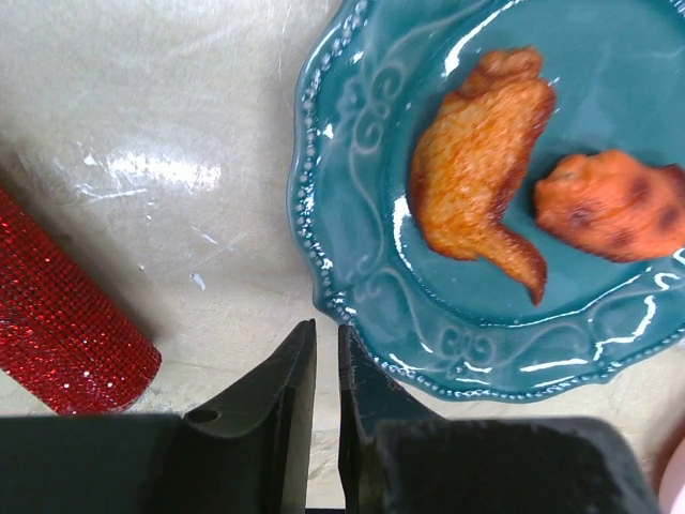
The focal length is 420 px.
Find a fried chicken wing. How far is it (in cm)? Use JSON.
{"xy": [472, 155], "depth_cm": 14.9}
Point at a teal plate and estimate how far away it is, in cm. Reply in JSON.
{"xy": [447, 326], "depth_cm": 19.7}
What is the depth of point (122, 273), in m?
0.171
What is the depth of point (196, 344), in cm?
19.1
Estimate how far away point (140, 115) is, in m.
0.148
